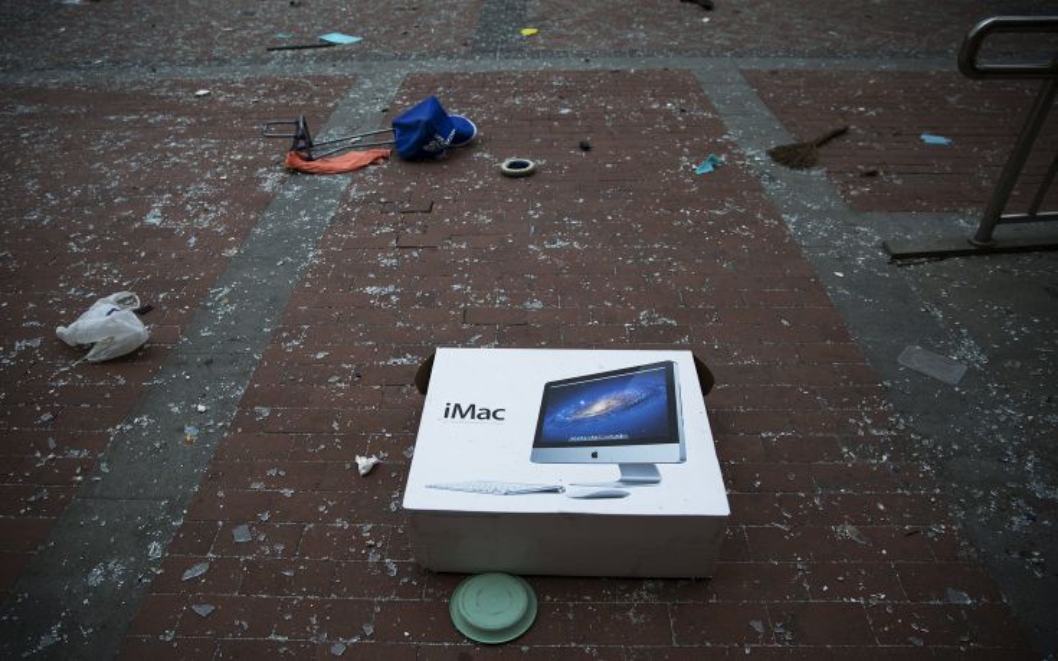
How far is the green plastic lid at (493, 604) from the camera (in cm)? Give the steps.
Opposite edges: (448, 609), (537, 609)
Physical size ≈ 30.6 cm
Size in the image = 537 - 448 = 89 px
Focal length ≈ 640 px
Depth = focal length * physical size / size in the image = 640 * 30.6 / 89 = 220.0 cm
